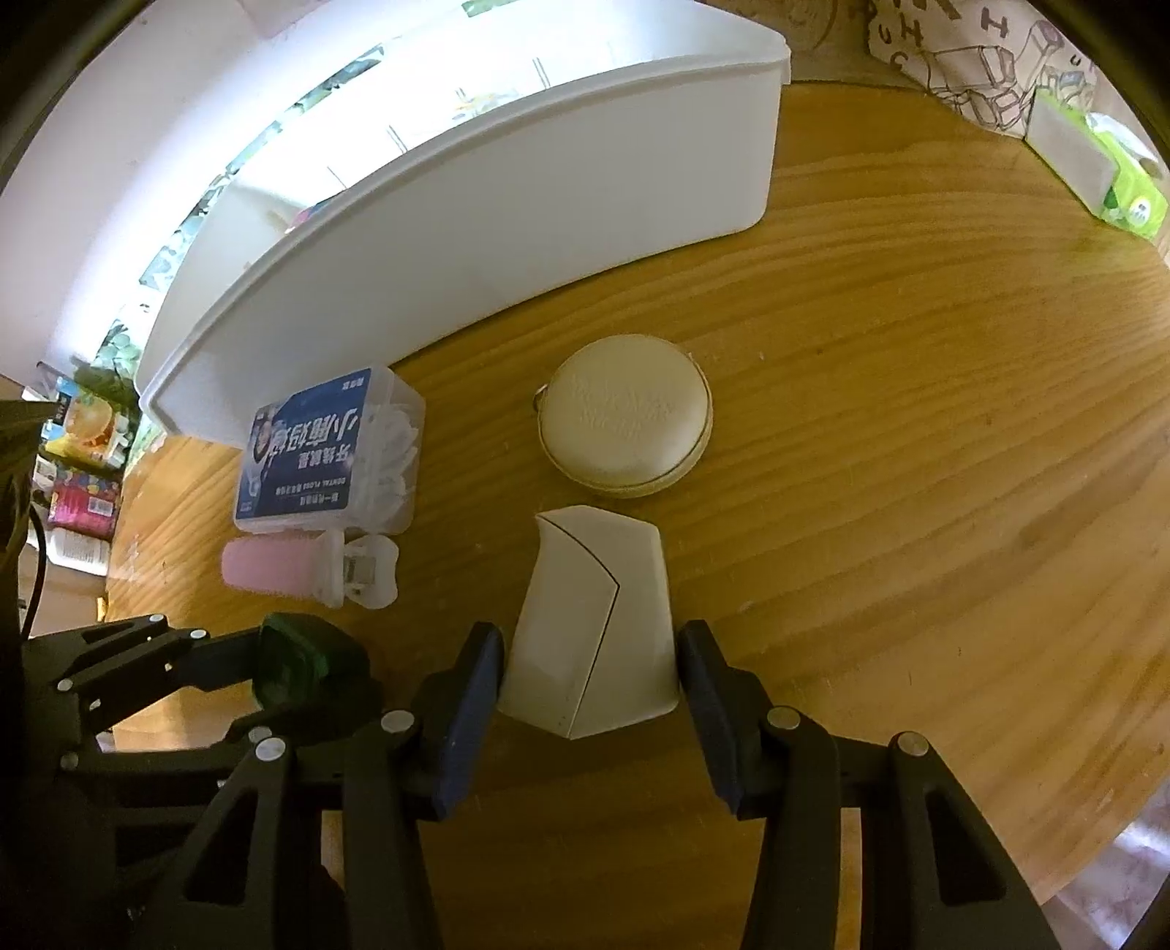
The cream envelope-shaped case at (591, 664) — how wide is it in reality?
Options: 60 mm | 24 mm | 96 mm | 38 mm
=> 38 mm
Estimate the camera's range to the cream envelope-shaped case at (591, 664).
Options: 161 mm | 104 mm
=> 104 mm
